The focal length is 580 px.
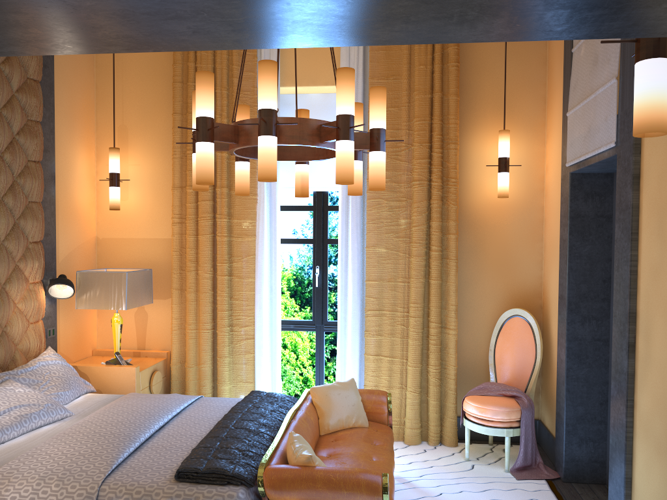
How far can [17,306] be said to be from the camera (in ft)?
13.3

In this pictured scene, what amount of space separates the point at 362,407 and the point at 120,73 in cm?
359

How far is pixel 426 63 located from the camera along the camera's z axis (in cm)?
463

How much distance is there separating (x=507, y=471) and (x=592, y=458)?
59cm

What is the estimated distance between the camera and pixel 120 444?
3077mm

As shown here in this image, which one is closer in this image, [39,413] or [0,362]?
[39,413]

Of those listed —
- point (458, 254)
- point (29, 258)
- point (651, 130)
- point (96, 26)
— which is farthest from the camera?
point (458, 254)

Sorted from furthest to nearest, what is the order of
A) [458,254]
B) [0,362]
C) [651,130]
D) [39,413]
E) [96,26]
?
[458,254] > [0,362] > [39,413] > [651,130] > [96,26]

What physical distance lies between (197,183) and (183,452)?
143 centimetres

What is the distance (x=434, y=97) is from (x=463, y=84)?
347 mm

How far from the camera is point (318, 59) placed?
16.2ft

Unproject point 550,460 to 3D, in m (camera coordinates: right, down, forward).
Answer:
(1.67, 1.53, 4.46)

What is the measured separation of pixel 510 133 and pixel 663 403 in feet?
9.02

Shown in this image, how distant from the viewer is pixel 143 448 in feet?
10.3

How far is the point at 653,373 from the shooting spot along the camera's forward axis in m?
2.73

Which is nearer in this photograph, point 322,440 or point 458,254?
point 322,440

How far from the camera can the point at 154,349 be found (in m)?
5.19

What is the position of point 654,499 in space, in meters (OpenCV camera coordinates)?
(1.50, 1.11, 2.70)

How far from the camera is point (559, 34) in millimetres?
1183

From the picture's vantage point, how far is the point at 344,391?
3975 millimetres

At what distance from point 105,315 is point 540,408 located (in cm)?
388

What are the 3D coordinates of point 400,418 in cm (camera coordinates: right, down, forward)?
(56, 130, 482)

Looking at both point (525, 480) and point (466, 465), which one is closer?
point (525, 480)
